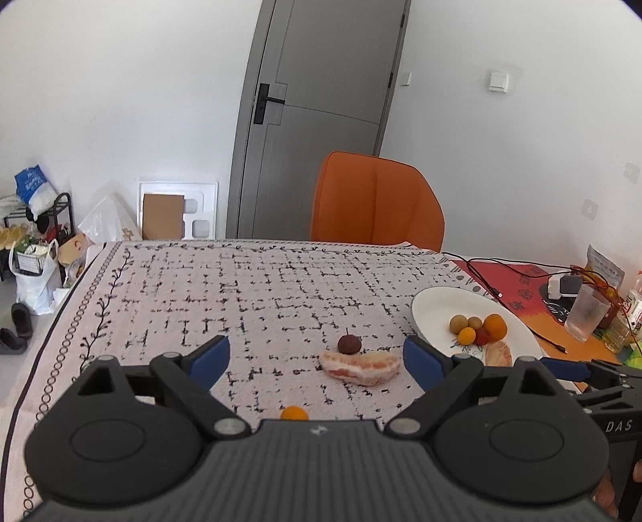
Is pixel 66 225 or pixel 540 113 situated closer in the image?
pixel 540 113

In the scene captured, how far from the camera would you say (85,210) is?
1.357 metres

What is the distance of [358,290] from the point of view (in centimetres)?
44.7

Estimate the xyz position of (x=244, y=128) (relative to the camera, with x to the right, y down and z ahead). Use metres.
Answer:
(-0.407, -0.765, 1.479)

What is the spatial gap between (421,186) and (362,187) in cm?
22.7

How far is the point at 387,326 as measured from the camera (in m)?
0.382

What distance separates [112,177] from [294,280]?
1.551 metres

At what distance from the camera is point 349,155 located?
83.5 centimetres

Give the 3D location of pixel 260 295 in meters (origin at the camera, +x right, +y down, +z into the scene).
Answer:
(-0.077, 0.036, 0.389)

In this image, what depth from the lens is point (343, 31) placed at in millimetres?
1333

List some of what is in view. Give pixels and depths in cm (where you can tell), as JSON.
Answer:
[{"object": "dark round fruit", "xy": [349, 344], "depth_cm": 31.5}, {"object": "small orange fruit", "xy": [294, 412], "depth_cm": 22.1}, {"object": "rack", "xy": [67, 214], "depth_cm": 128.5}, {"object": "plastic cup", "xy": [586, 312]}, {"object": "orange chair", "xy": [377, 200], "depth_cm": 90.6}, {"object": "white plate", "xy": [433, 304], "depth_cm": 40.3}]

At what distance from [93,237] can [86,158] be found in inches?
18.62

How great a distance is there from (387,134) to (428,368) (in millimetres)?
1857

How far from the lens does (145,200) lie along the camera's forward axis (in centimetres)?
143.8

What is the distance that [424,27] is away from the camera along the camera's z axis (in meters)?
1.234

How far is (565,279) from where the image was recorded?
0.564 meters

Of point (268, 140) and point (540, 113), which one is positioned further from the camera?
point (268, 140)

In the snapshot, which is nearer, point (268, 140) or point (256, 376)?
point (256, 376)
